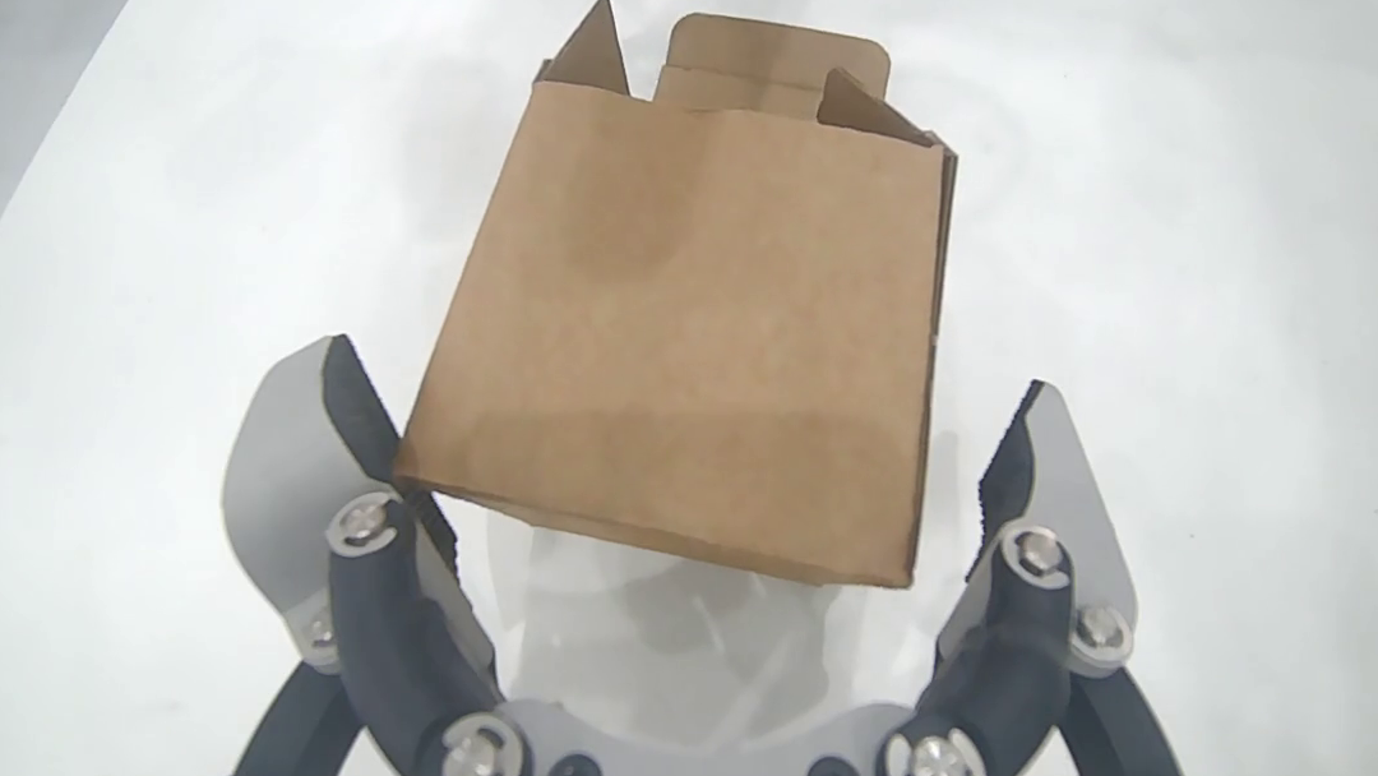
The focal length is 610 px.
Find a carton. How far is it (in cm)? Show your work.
Location: (688, 343)
Edge pixels: (476, 239), (935, 330)
Size in pixels = sqrt((935 - 476)**2 + (330 - 239)**2) = 468 px
True size ~ 8.1 cm
Distance = focal length * true size / size in pixels = 610 * 8.1 / 468 = 10.6 cm
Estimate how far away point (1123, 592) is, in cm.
8.3
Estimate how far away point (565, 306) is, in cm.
10.3
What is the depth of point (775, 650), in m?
0.157
